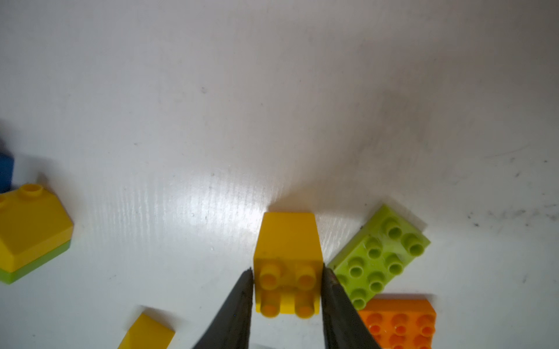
the yellow brick at (288, 253) est. width ... 3.1 cm
farther from camera (the orange brick at (399, 321) vs the yellow brick at (288, 253)) ... the orange brick
